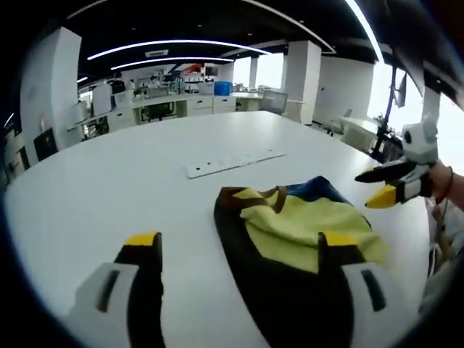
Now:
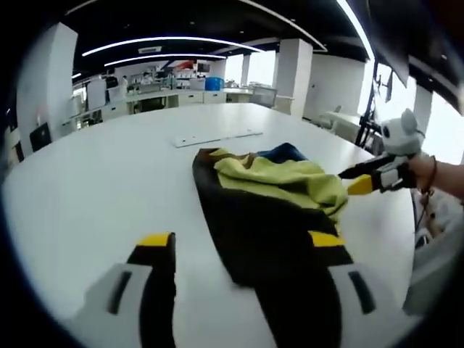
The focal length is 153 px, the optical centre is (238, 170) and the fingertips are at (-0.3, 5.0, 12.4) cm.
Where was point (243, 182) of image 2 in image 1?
[278, 239]
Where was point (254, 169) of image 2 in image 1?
[286, 214]
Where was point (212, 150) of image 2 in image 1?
[236, 190]
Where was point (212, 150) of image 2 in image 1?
[237, 190]
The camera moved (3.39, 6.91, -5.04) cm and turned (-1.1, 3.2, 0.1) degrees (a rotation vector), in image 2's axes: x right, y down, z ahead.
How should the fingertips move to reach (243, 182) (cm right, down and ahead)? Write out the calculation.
Same point in image 1: (278, 239)
Lens distortion: too large to triangulate
Depth by eye ~ 24.3 cm
Right of the camera = (x - centre x) * depth / focal length = (243 - 238) * 24.3 / 153 = 0.8 cm
Down from the camera = (y - centre y) * depth / focal length = (182 - 170) * 24.3 / 153 = 1.9 cm
Offset = (right, down, depth) - fingertips = (0.8, 1.9, 24.3) - (-0.3, 5.0, 12.4) = (1.1, -3.1, 11.9) cm
If I closed now, would that point be between the fingertips? no
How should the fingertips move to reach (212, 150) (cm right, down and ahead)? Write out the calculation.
Same point in image 1: (236, 190)
Lens distortion: small
Without the rotation = (236, 190) rotated by (1.1, -3.2, -0.1) degrees = (227, 187)
Disparity in y = 187 - 150 = 37 px
Pixels from centre = 187 - 170 = 17 px
Depth = (focal length * move down - pixels from centre * move ahead) / disparity = (153 * 6.91 - 17 * (-5.04)) / 37 = (1057.23 - (-85.68)) / 37 = 1142.91 / 37 = 30.9 cm
Right of the camera ~ -5.4 cm
Down from the camera ~ -4.2 cm
Offset = (right, down, depth) - fingertips = (-5.4, -4.2, 30.9) - (-0.3, 5.0, 12.4) = (-5.1, -9.2, 18.5) cm
If I closed now, would that point be between the fingertips? no
